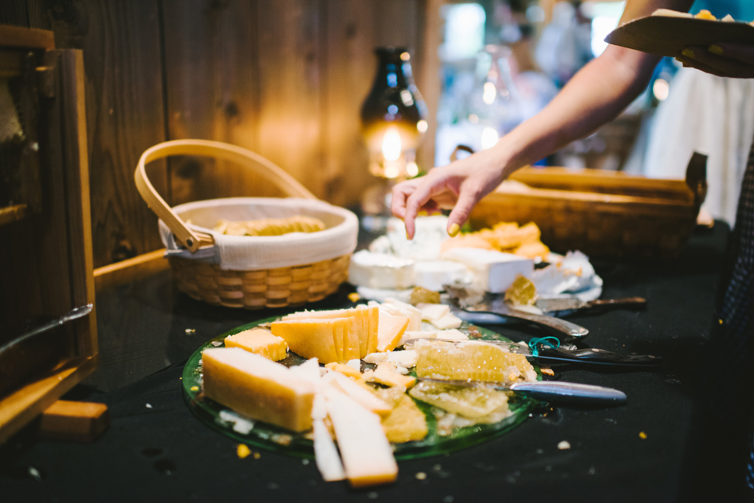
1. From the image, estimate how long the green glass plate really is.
Estimated 0.275 m.
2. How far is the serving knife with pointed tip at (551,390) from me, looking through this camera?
Somewhere near 0.582 m.
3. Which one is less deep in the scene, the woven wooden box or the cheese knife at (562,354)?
That's the cheese knife.
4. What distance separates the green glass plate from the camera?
Its depth is about 0.517 m.
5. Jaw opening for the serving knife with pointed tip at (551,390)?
The serving knife with pointed tip at (551,390): about 0.018 m.
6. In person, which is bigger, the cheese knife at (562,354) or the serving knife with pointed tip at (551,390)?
The cheese knife, in real size.
